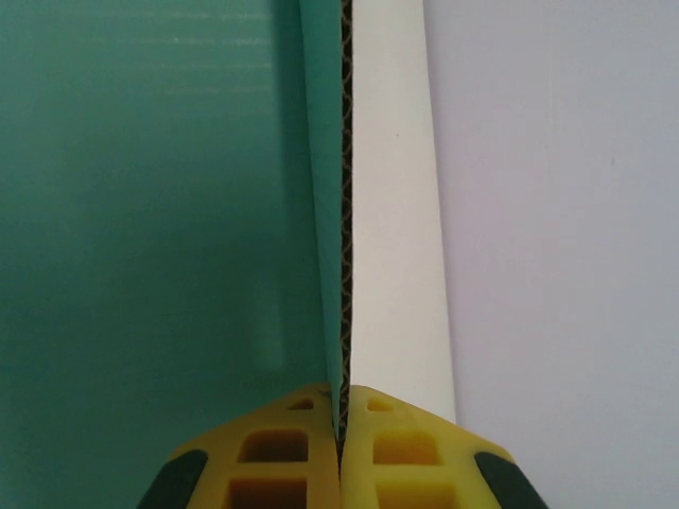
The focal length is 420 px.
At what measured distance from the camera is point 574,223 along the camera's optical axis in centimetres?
42.1

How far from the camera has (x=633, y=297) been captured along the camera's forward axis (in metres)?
0.413

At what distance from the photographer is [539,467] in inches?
22.37

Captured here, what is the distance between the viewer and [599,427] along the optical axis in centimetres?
49.8

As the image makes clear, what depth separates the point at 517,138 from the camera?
426 mm

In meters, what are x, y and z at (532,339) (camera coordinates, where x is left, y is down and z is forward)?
(-0.229, 0.104, 0.495)

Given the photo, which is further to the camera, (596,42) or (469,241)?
(469,241)

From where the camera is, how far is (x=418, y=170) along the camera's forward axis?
42.9 centimetres

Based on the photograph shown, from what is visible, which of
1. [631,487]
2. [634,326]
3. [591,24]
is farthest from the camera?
[631,487]

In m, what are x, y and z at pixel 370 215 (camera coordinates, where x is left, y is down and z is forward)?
(-0.023, -0.030, 0.332)

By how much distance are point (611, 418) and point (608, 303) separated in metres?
0.157

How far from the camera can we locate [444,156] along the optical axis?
1.571 feet

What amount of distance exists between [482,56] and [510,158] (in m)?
0.108

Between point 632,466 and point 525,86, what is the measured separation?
1.535 ft

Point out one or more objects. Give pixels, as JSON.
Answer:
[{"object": "paper box", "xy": [160, 212]}]

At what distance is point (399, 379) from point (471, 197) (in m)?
0.222

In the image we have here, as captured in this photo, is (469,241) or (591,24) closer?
(591,24)

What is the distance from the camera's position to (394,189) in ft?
1.224
